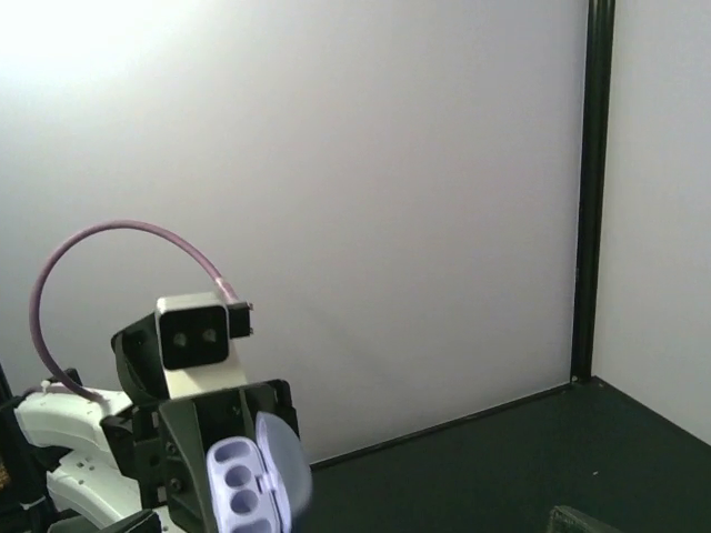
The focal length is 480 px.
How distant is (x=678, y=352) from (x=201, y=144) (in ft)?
2.729

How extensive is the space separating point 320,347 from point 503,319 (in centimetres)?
36.8

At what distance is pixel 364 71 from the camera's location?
72.1cm

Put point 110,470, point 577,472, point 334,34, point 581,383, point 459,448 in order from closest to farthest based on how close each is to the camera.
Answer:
point 110,470, point 334,34, point 577,472, point 459,448, point 581,383

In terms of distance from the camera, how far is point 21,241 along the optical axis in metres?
0.627

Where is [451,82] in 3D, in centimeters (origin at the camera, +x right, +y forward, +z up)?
(15.3, 77.3, 29.4)

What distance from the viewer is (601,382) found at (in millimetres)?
958

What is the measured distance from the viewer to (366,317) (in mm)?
835

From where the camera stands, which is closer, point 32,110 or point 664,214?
point 32,110

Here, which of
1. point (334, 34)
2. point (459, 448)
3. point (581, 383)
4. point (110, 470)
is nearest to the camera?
point (110, 470)

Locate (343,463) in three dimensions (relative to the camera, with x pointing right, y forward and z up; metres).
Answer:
(-0.020, 0.806, -0.331)

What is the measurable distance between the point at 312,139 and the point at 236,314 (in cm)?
46.5

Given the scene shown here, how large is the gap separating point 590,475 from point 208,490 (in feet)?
2.245

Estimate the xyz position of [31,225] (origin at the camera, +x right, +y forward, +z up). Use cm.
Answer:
(-43.3, 62.6, 5.4)

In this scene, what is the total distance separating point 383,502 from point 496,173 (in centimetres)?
56.9

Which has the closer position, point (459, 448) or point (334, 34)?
point (334, 34)

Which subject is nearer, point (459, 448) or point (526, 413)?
point (459, 448)

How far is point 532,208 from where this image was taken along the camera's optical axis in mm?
894

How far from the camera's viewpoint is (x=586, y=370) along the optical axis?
1011 mm

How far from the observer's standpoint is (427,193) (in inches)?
31.98

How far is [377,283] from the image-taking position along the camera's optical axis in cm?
82.5

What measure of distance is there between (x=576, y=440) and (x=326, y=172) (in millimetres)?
606

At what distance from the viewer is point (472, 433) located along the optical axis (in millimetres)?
850
